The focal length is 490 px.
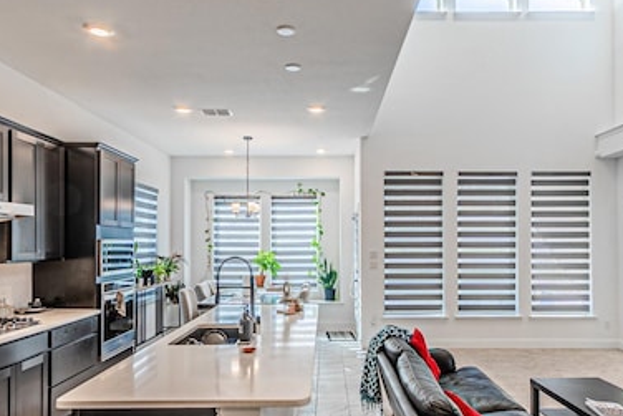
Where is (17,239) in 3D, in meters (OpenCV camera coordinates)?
(-2.28, 0.26, 3.89)

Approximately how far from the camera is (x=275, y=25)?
3.44 m

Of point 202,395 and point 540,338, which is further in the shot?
point 540,338

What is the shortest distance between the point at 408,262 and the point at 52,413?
4.78m

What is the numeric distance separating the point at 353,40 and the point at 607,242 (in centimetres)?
538

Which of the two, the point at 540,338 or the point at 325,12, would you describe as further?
the point at 540,338

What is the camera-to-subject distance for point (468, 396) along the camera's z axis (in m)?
3.39

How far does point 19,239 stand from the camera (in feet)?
12.8

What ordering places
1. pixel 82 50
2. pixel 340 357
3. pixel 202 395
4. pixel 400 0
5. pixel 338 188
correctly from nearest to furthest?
pixel 202 395
pixel 400 0
pixel 82 50
pixel 340 357
pixel 338 188

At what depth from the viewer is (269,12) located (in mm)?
3258

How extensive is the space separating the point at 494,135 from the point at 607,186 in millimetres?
1774

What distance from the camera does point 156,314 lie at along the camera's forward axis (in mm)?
6865

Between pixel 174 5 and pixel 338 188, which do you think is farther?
pixel 338 188

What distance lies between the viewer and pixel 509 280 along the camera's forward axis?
696cm

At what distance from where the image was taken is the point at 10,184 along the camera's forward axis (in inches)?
153

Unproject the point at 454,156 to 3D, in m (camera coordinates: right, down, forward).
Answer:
(2.09, -0.73, 7.12)

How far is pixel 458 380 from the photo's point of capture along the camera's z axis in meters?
3.78

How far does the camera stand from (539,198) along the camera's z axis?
705 centimetres

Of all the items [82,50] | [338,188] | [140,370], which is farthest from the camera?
[338,188]

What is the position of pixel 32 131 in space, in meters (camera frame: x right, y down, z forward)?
(-2.30, -0.62, 4.23)

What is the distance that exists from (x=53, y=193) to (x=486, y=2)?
639 cm

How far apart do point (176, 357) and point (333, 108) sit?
350cm

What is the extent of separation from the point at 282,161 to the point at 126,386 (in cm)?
656
